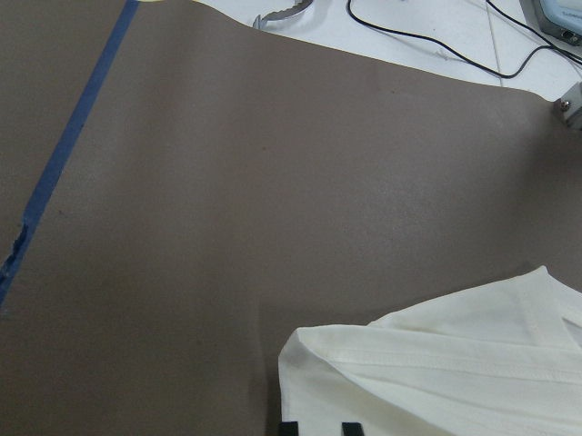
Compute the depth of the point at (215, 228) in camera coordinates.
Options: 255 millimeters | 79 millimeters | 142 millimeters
255 millimeters

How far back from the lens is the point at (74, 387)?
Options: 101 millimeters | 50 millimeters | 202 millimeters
202 millimeters

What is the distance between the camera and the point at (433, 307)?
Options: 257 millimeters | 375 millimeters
257 millimeters

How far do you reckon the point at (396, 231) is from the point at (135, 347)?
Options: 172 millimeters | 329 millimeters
172 millimeters

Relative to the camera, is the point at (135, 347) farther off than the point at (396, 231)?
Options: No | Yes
No

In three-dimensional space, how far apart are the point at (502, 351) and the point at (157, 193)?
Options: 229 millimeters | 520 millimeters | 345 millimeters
229 millimeters

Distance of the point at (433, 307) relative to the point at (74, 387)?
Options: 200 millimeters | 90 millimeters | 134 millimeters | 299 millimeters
200 millimeters

